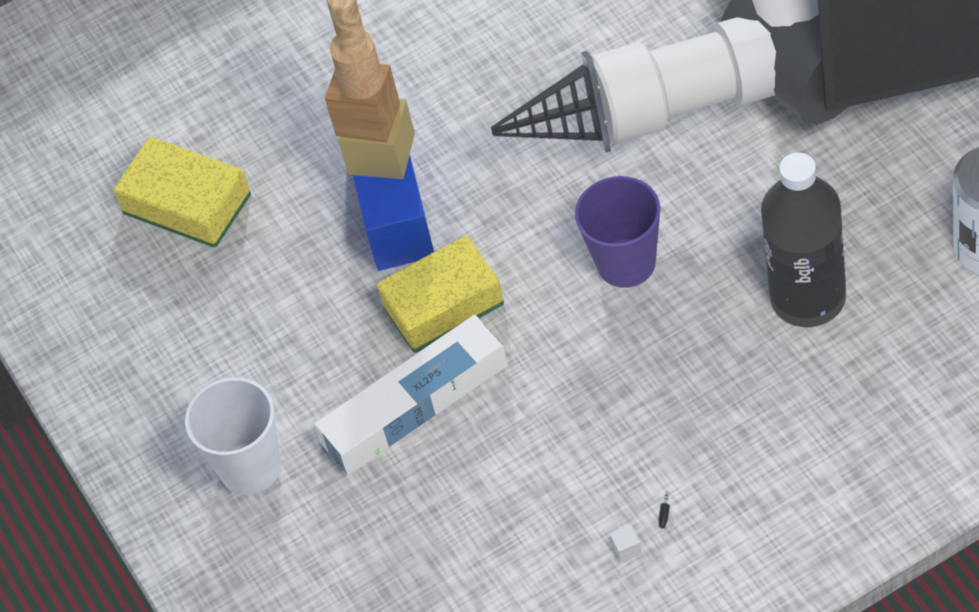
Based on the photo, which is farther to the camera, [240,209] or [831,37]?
[240,209]

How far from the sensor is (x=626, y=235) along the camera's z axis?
2.703m

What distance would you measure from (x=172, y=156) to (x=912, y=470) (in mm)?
764

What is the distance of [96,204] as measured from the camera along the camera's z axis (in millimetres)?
2819

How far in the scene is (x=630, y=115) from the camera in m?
2.638

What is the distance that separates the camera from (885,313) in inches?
103.54

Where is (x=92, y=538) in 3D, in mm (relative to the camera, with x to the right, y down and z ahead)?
(-455, 266, 3372)

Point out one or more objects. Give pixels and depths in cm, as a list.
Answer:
- block (364,112): 262.8 cm
- cylinder (347,25): 255.0 cm

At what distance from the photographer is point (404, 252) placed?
106.83 inches

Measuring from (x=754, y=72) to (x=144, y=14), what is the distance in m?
0.656

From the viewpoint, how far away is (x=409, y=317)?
2648 mm

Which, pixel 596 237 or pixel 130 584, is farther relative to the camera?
pixel 130 584

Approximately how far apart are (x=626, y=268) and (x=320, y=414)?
306 millimetres

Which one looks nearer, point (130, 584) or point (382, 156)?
point (382, 156)

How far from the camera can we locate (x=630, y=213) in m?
2.680

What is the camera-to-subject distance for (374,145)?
8.742ft

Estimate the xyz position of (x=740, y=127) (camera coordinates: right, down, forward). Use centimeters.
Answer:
(23.6, -16.8, 276.6)

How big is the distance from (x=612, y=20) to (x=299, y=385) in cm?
49.2
